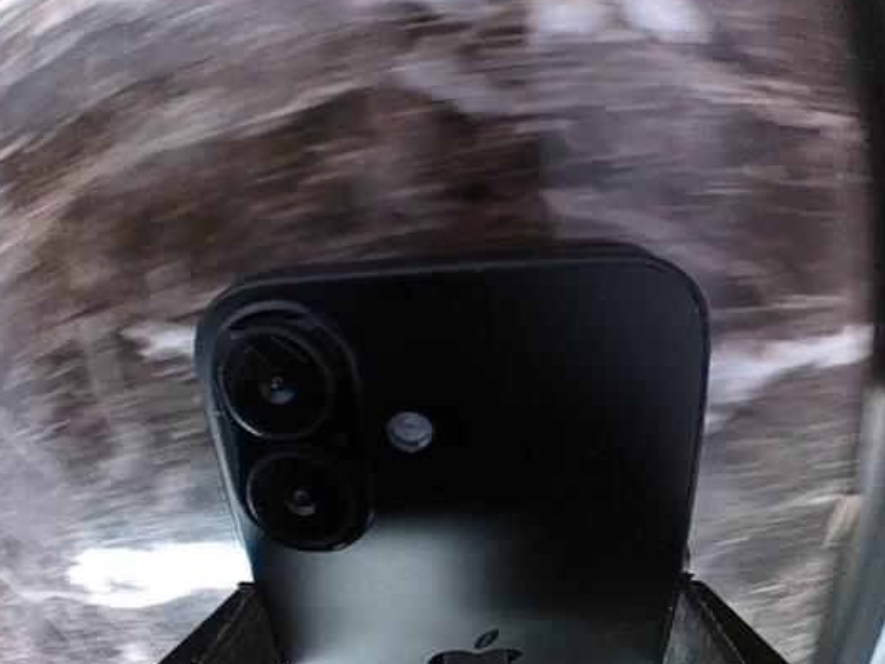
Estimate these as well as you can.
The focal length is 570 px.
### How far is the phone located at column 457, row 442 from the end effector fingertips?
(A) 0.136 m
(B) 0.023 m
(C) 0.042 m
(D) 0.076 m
(C) 0.042 m

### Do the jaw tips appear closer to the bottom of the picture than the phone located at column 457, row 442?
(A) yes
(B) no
(A) yes

